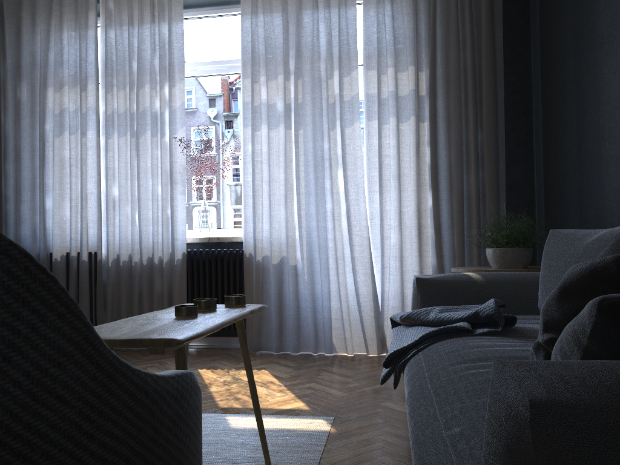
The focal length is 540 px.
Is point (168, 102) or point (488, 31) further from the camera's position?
point (168, 102)

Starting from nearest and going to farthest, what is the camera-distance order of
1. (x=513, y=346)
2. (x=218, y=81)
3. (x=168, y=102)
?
(x=513, y=346) < (x=168, y=102) < (x=218, y=81)

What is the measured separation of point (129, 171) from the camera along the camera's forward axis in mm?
4027

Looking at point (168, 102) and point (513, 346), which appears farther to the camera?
point (168, 102)

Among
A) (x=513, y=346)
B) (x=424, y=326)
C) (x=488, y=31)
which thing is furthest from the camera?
(x=488, y=31)

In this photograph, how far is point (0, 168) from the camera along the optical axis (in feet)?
13.7

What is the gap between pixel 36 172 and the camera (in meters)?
4.17

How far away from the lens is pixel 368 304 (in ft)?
12.0

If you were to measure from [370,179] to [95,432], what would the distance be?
3.33 metres

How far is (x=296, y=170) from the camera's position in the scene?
12.4 ft

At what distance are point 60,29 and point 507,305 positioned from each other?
3802 millimetres

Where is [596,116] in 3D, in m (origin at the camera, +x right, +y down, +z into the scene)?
(1.40, -0.61, 2.63)

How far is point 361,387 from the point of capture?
282cm

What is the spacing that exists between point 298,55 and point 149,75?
1.15 metres

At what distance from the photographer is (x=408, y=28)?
373cm

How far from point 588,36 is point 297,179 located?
1.93m

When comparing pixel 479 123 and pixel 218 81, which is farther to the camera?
pixel 218 81

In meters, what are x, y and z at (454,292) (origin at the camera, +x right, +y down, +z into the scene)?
(0.67, 0.24, 2.49)

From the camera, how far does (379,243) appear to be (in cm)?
373

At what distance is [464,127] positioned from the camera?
12.0ft

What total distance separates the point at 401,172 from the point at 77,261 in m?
2.52

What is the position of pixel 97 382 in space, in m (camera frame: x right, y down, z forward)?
(-0.21, 0.14, 0.52)

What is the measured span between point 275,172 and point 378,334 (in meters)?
1.34
